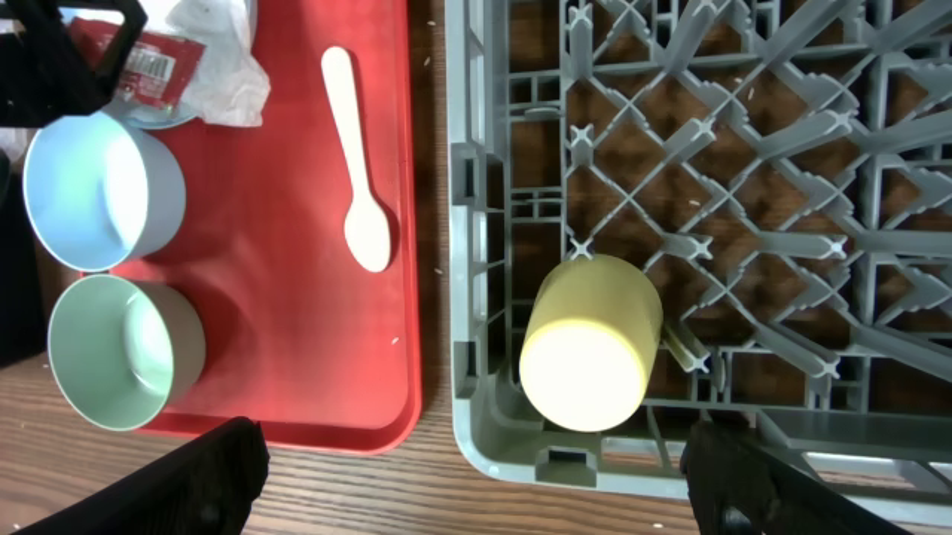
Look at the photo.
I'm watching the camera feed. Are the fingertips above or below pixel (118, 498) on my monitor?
above
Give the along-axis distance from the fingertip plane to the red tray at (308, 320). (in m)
0.243
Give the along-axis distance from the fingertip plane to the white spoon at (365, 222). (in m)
0.248
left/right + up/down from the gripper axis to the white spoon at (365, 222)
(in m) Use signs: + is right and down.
(-0.076, 0.041)
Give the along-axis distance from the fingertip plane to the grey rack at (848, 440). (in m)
0.116
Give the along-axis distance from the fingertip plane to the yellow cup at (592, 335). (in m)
0.097
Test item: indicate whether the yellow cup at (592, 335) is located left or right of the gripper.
right
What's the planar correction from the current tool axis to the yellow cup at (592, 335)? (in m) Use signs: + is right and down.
(0.049, 0.037)
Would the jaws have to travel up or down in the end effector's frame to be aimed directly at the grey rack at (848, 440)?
down
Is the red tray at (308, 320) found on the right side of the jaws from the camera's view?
no
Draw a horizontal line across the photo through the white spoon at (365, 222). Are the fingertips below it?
yes
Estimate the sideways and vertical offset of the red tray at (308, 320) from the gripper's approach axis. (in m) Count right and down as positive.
(-0.125, 0.118)
